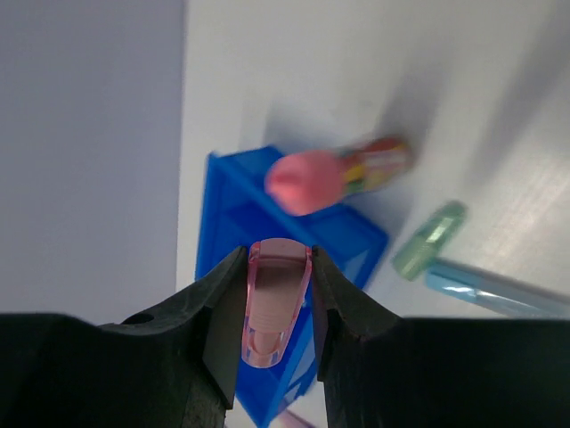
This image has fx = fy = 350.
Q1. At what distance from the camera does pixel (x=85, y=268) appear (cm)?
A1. 60.8 centimeters

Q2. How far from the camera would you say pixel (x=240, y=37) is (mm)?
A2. 413 millimeters

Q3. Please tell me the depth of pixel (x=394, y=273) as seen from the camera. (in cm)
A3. 34.1 centimeters

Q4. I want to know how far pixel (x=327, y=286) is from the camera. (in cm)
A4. 10.0 centimeters

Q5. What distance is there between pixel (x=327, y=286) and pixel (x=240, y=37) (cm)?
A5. 39.4 centimeters

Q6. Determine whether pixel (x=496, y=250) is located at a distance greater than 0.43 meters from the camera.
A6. no

